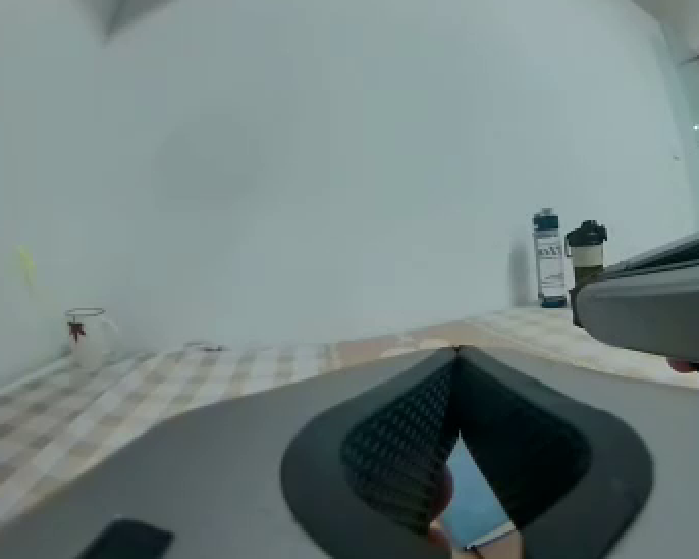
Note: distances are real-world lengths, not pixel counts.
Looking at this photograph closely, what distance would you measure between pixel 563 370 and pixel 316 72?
2.551ft

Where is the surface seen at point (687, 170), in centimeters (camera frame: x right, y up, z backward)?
(178.3, 46.6, -92.7)

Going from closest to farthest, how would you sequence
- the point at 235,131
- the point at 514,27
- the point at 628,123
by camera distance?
1. the point at 235,131
2. the point at 514,27
3. the point at 628,123

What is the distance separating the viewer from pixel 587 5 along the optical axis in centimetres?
74.9

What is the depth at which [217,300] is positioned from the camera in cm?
66.9

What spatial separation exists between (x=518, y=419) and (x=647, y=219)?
1407mm

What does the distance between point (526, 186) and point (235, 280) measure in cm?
78.2

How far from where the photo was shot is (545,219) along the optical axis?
2.156 feet

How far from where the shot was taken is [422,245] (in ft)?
2.363

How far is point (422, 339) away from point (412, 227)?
0.255 m

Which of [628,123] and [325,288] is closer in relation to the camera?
[325,288]

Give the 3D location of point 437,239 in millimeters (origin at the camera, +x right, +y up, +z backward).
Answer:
(207, 91, -724)

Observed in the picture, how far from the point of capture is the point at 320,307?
0.699 m

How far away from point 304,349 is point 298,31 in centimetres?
72.8

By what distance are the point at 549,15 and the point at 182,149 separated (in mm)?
1336

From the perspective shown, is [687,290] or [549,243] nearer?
[687,290]

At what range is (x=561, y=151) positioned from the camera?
2.511 ft

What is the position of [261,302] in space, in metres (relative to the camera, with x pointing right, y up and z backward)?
(-0.180, -0.051, -0.682)

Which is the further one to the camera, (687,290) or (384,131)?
(384,131)

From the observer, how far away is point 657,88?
33.74 inches

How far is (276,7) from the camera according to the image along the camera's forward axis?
2.007 ft

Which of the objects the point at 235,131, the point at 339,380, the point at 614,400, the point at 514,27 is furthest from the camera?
the point at 514,27

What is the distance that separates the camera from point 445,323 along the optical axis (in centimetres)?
73.3
